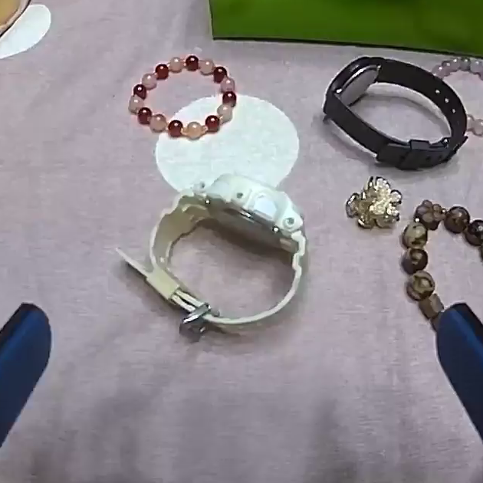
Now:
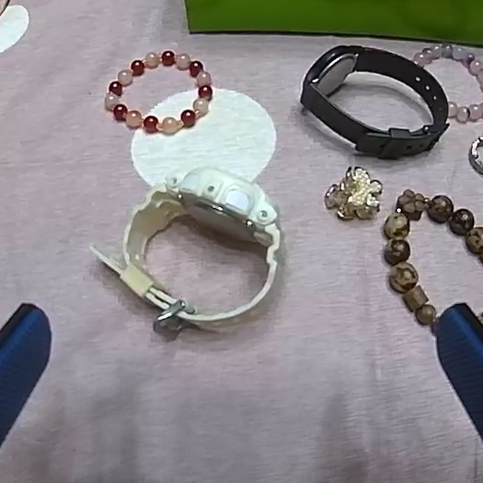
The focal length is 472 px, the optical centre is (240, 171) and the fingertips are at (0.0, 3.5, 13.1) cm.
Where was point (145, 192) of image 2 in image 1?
[171, 197]
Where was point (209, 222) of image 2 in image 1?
[234, 227]
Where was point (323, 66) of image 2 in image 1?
[347, 76]
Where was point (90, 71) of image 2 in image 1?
[114, 74]
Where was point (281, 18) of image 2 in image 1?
[304, 26]
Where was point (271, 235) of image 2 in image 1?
[296, 242]
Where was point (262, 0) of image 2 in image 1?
[285, 8]
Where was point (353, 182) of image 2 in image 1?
[374, 192]
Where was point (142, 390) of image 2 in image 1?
[164, 392]
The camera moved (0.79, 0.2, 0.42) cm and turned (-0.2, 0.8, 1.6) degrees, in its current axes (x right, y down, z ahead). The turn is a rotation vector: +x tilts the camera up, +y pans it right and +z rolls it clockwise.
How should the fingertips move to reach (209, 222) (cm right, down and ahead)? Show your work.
Match in image 1: (234, 227)
Lens distortion: small
Without the rotation = (234, 227) rotated by (0.2, -0.8, -1.6) degrees = (229, 226)
Disparity in x = 229 − 209 = 20 px
Pixels from centre = 229 − 240 = -11 px
Depth = (focal length × move right − pixels from centre × move ahead) ÷ disparity = (472 × 0.79 − (-11) × 0.42) ÷ 20 = (372.88 − (-4.62)) ÷ 20 = 377.5 ÷ 20 = 18.9 cm
Right of the camera = (x − centre x) × depth ÷ focal length = (209 − 240) × 18.9 ÷ 472 = -1.2 cm
Down from the camera = (y − centre y) × depth ÷ focal length = (222 − 171) × 18.9 ÷ 472 = 2.0 cm
Offset = (right, down, depth) − fingertips = (-1.2, 2.0, 18.9) − (0.0, 3.5, 13.1) = (-1.2, -1.5, 5.8) cm
Is that point where the fingertips would close? no
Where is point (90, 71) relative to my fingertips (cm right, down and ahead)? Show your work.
Match in image 1: (114, 74)
Lens distortion: too large to triangulate
Depth ≈ 26.6 cm
Right of the camera ≈ -8.9 cm
Down from the camera ≈ -6.0 cm
Offset = (right, down, depth) − fingertips = (-8.9, -6.0, 26.6) − (0.0, 3.5, 13.1) = (-8.9, -9.5, 13.5) cm
Is that point where the fingertips would close? no
